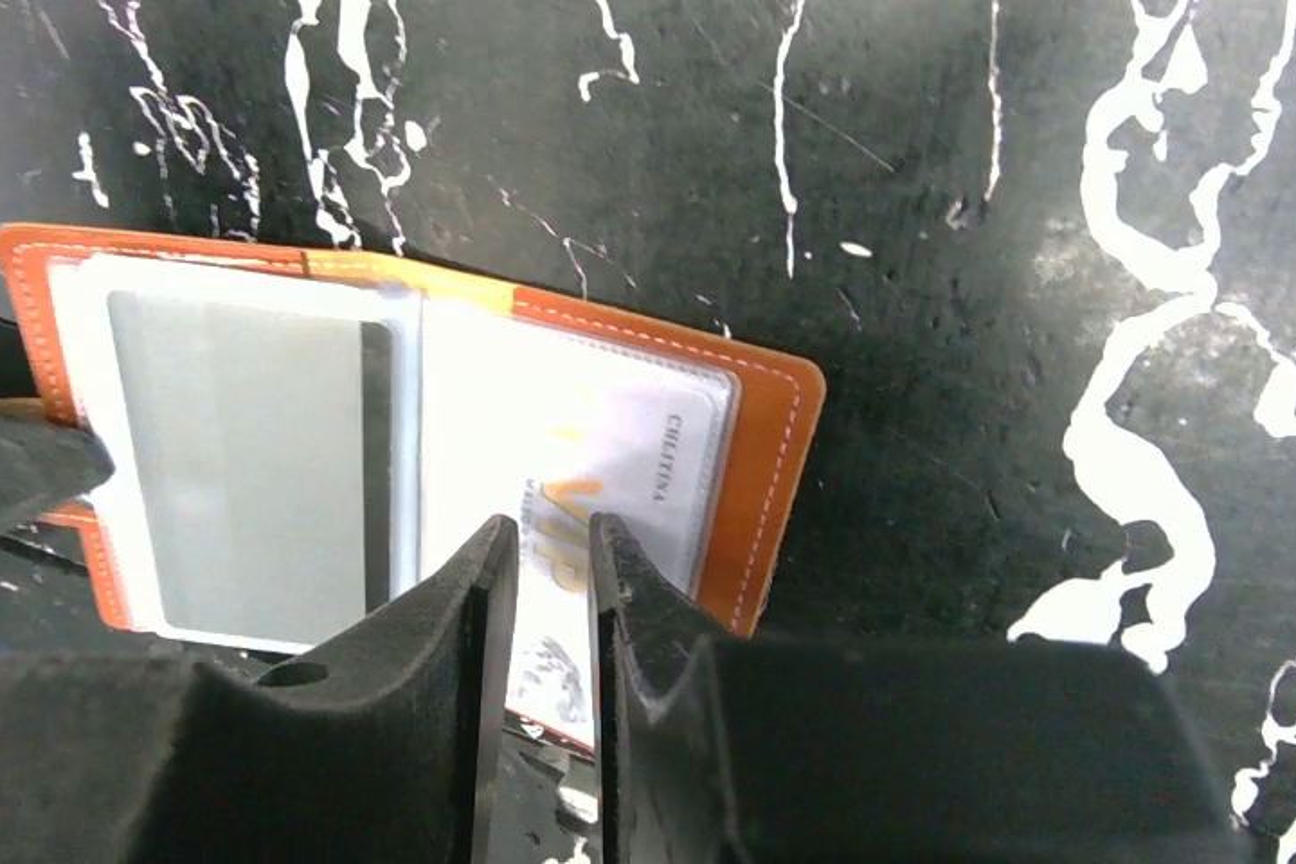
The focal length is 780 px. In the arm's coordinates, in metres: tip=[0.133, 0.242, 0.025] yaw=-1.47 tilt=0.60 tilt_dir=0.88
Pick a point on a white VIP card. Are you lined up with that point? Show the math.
White VIP card: at (575, 423)
Going straight down, the gripper lands at: (566, 513)
Error right in the image ≈ 0.002 m
Error up in the image ≈ 0.020 m
Image right, in the arm's axes = (cos(yaw), sin(yaw)) = (cos(-1.47), sin(-1.47)) = (0.101, -0.995)
Image up, in the arm's axes = (-sin(yaw), cos(yaw)) = (0.995, 0.101)
Move = error right × image right + error up × image up = 0.002 × (0.101, -0.995) + 0.020 × (0.995, 0.101) = (0.020, 0.000) m
Target = tip + move = (0.133, 0.242) + (0.020, 0.000) = (0.153, 0.242) m
Length of the move = √(0.020² + 0.000²) = 0.02000 m
Lined up (within 0.02 m)? 0.02000 ≥ 0.02, so no
